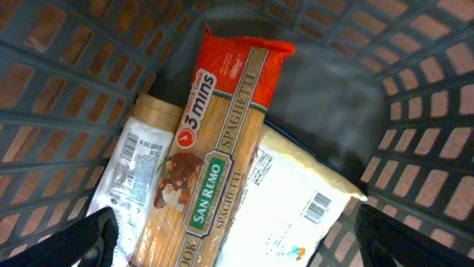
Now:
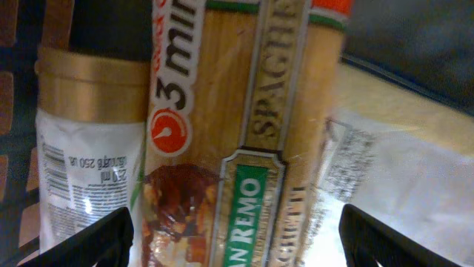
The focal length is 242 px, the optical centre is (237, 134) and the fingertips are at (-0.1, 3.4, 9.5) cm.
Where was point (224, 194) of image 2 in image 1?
[203, 170]
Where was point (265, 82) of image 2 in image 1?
[229, 125]
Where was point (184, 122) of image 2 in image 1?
[194, 134]
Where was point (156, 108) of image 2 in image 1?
[183, 127]
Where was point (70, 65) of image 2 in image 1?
[151, 102]
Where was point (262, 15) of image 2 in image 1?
[232, 100]
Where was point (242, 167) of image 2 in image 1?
[214, 158]
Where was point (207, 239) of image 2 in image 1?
[191, 191]
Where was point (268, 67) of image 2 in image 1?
[232, 119]
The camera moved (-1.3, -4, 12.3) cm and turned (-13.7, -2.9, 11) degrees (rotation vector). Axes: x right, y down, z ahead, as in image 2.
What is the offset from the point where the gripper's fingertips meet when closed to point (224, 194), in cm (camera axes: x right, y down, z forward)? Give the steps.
Match in image 1: (203, 170)
Lens distortion: small
Corrected for the turn = (203, 170) rotated by (13.7, 2.9, -11) degrees = (218, 117)
Disparity in y = 117 - 194 = -77 px
Pixels from centre = 117 - 134 = -17 px
Depth = (focal length × move down - pixels from centre × move ahead) / disparity = (242 × (-4) - (-17) × 12.3) / (-77) = (-968 - (-209.1)) / (-77) = -758.9 / (-77) = 9.9 cm
Right of the camera = (x - centre x) × depth / focal length = (224 - 237) × 9.9 / 242 = -0.5 cm
Down from the camera = (y - centre y) × depth / focal length = (194 - 134) × 9.9 / 242 = 2.5 cm
From the fingertips = (right, down, depth) - fingertips = (-0.5, 2.5, 9.9) - (-0.1, 3.4, 9.5) = (-0.4, -0.9, 0.4) cm
Between the fingers? maybe
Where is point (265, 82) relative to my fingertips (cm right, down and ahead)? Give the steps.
Match in image 1: (229, 125)
Lens distortion: small
Corrected for the turn = (229, 125) rotated by (13.7, 2.9, -11) degrees = (234, 66)
Disparity in x = 234 - 265 = -31 px
Pixels from centre = 234 - 237 = -3 px
Depth = (focal length × move right - pixels from centre × move ahead) / disparity = (242 × (-1.3) - (-3) × 12.3) / (-31) = (-314.6 - (-36.9)) / (-31) = -277.7 / (-31) = 9.0 cm
Right of the camera = (x - centre x) × depth / focal length = (265 - 237) × 9.0 / 242 = 1.0 cm
Down from the camera = (y - centre y) × depth / focal length = (82 - 134) × 9.0 / 242 = -1.9 cm
From the fingertips = (right, down, depth) - fingertips = (1.0, -1.9, 9.0) - (-0.1, 3.4, 9.5) = (1.1, -5.3, -0.5) cm
Between the fingers? no
